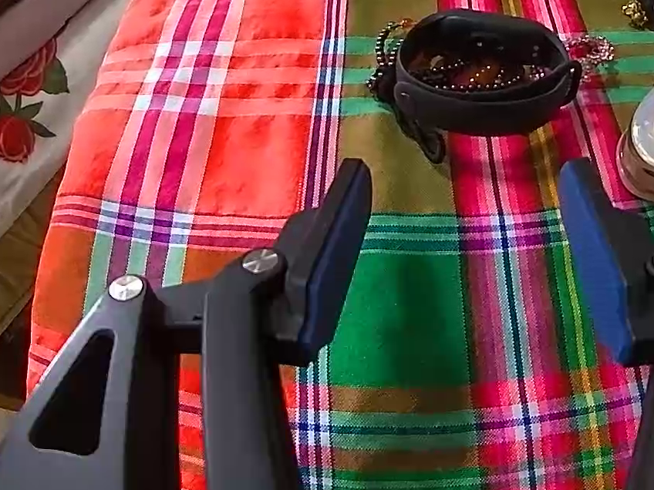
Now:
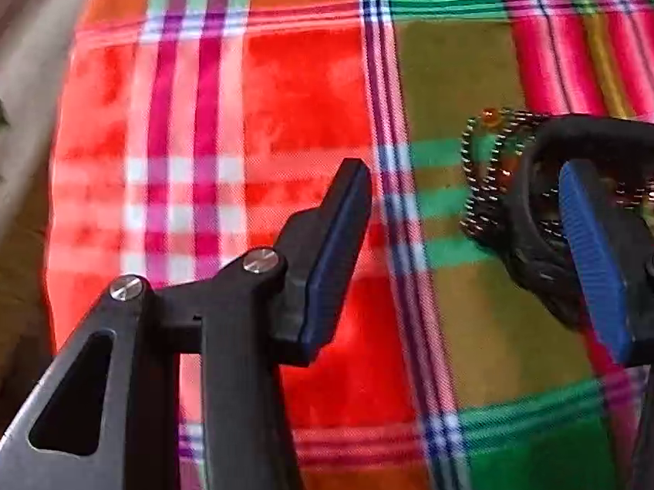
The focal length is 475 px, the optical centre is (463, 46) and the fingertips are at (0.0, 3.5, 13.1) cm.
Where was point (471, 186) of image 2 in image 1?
[379, 62]
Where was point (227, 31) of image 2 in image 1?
out of view
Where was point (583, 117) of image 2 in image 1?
[464, 12]
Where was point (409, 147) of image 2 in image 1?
[346, 40]
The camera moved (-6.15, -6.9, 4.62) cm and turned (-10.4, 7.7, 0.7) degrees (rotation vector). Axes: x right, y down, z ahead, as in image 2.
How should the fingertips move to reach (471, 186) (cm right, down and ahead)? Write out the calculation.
In image 1: (379, 62)
Lens distortion: small
Without the rotation = (379, 62) rotated by (10.4, -7.7, -0.7) degrees = (309, -24)
Parallax in y = -24 - 186 = -210 px
Pixels from centre = -24 - 46 = -70 px
Depth = (focal length * move down - pixels from centre * move ahead) / parallax = (475 * (-6.9) - (-70) * 4.62) / (-210) = (-3277.5 - (-323.4)) / (-210) = -2954.1 / (-210) = 14.1 cm
Right of the camera = (x - centre x) * depth / focal length = (471 - 463) * 14.1 / 475 = 0.2 cm
Down from the camera = (y - centre y) * depth / focal length = (186 - 46) * 14.1 / 475 = 4.2 cm
From the fingertips = (right, down, depth) - fingertips = (0.2, 4.2, 14.1) - (0.0, 3.5, 13.1) = (0.2, 0.7, 1.0) cm
Between the fingers? maybe
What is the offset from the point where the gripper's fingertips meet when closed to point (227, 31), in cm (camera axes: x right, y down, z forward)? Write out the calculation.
In image 1: out of view, so can't triangulate
Depth by eye ≈ 15.4 cm
Right of the camera ≈ -8.4 cm
Down from the camera ≈ -0.6 cm
From the fingertips = (right, down, depth) - fingertips = (-8.4, -0.6, 15.4) - (0.0, 3.5, 13.1) = (-8.4, -4.1, 2.3) cm
Between the fingers? no
